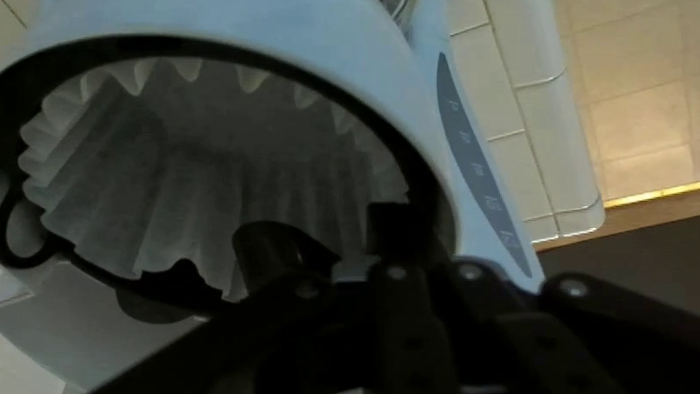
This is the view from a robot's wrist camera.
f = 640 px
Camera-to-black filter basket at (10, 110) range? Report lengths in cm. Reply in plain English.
Close to 16.3 centimeters.
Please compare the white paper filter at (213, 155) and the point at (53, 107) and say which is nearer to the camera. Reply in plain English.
The point at (53, 107) is nearer the lens.
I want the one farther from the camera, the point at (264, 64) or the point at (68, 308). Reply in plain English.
The point at (68, 308), by depth.
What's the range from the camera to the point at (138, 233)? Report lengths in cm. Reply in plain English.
I'd say 23.2 centimeters.
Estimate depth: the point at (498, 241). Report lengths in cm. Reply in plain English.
Roughly 23.9 centimeters.
